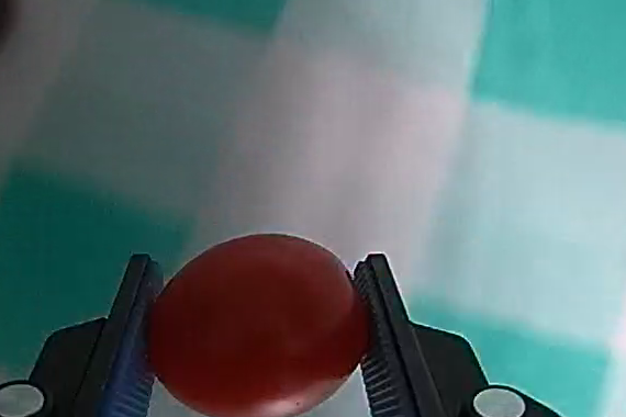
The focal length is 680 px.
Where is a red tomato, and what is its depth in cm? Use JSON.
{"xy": [261, 325], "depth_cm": 9.8}
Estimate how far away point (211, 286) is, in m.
0.104
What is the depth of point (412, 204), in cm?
17.5
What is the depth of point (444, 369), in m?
0.084
